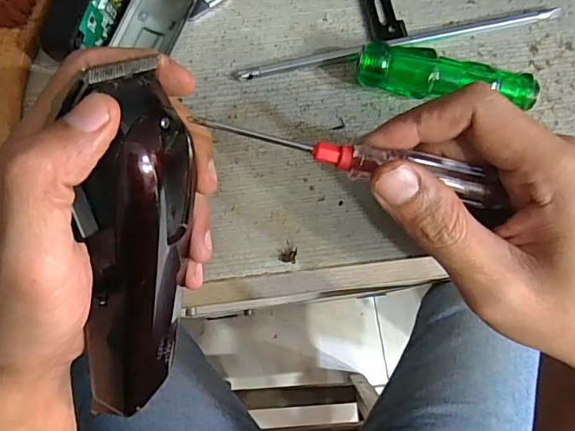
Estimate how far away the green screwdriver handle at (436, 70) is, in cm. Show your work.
Opposite edges: (357, 65), (539, 90)
Real span ≈ 10.0 cm
Span in the image = √((539 - 357)² + (90 - 65)²) = 184 px
Focal length ≈ 470 px
Depth = focal length × real span / span in the image = 470 × 10.0 / 184 = 25.5 cm
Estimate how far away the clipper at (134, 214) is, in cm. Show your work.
Opposite edges: (102, 64), (145, 405)
Real span ≈ 14.8 cm
Span in the image = √((145 - 102)² + (405 - 64)²) = 344 px
Depth = focal length × real span / span in the image = 470 × 14.8 / 344 = 20.2 cm
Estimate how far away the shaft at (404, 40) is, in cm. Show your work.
Opposite edges: (233, 76), (561, 9)
Real span ≈ 19.4 cm
Span in the image = √((561 - 233)² + (76 - 9)²) = 335 px
Depth = focal length × real span / span in the image = 470 × 19.4 / 335 = 27.2 cm
